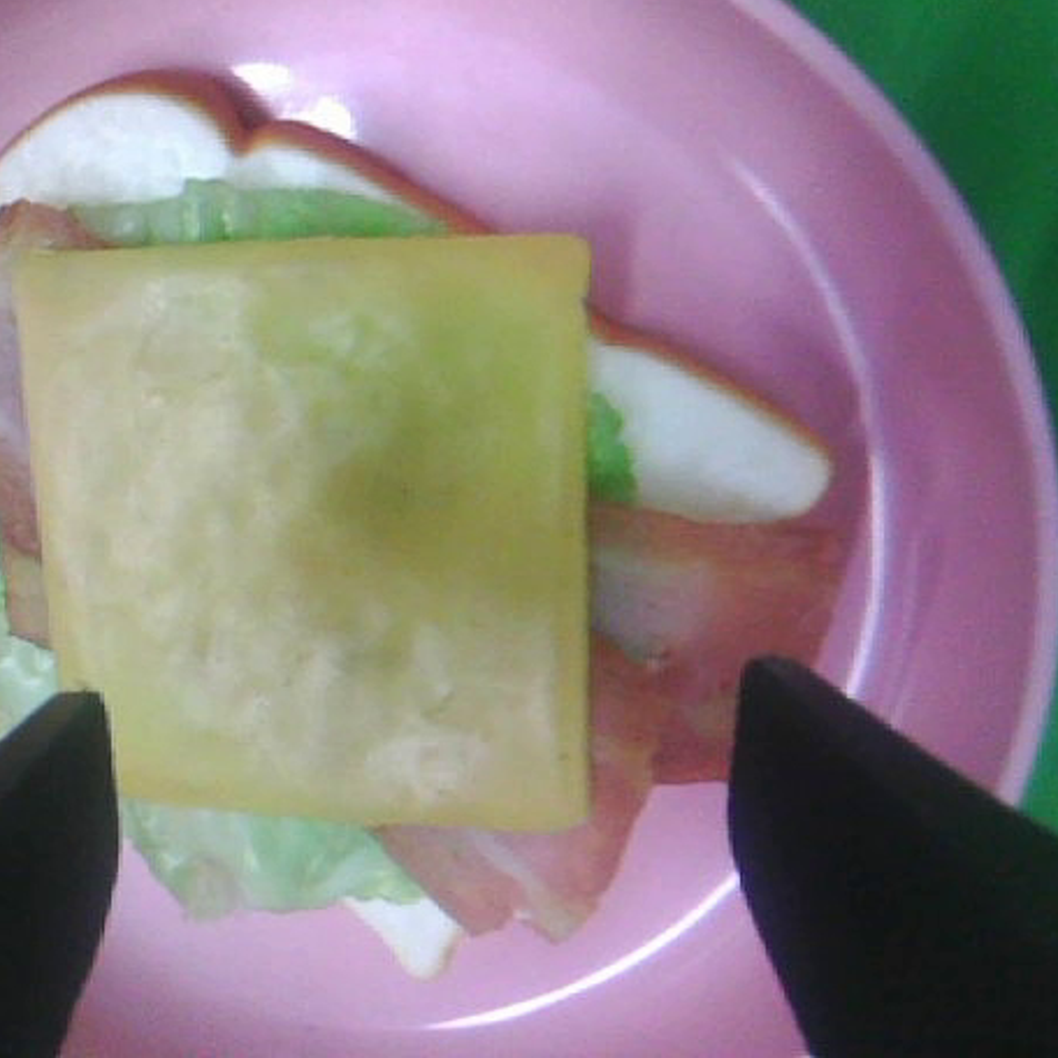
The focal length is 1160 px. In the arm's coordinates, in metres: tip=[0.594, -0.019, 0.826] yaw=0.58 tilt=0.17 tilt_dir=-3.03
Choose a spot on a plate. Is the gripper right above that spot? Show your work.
Plate: pixel (625, 96)
Where the gripper would land: (446, 585)
Gap right in the picture ≈ 0.022 m
Gap up in the picture ≈ 0.067 m
Picture right, in the arm's axes = (cos(yaw), sin(yaw)) = (cos(0.58), sin(0.58)) = (0.836, 0.548)
Picture up, in the arm's axes = (-sin(yaw), cos(yaw)) = (-0.548, 0.836)
Move = gap right × picture right + gap up × picture up = 0.022 × (0.836, 0.548) + 0.067 × (-0.548, 0.836) = (-0.018, 0.068) m
New position = tip + move = (0.594, -0.019) + (-0.018, 0.068) = (0.576, 0.049) m
Distance to move = √((-0.018)² + 0.068²) = 0.070 m
Lined up (within 0.02 m)? 0.070 ≥ 0.02, so no
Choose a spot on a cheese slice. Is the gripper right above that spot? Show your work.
Cheese slice: pixel (312, 460)
Where the gripper would land: (446, 585)
Gap right in the picture ≈ -0.020 m
Gap up in the picture ≈ 0.017 m
Picture right, in the arm's axes = (cos(yaw), sin(yaw)) = (cos(0.58), sin(0.58)) = (0.836, 0.548)
Picture up, in the arm's axes = (-sin(yaw), cos(yaw)) = (-0.548, 0.836)
Move = gap right × picture right + gap up × picture up = -0.020 × (0.836, 0.548) + 0.017 × (-0.548, 0.836) = (-0.026, 0.003) m
New position = tip + move = (0.594, -0.019) + (-0.026, 0.003) = (0.568, -0.016) m
Distance to move = √((-0.026)² + 0.003²) = 0.026 m
Lined up (within 0.02 m)? 0.026 ≥ 0.02, so no
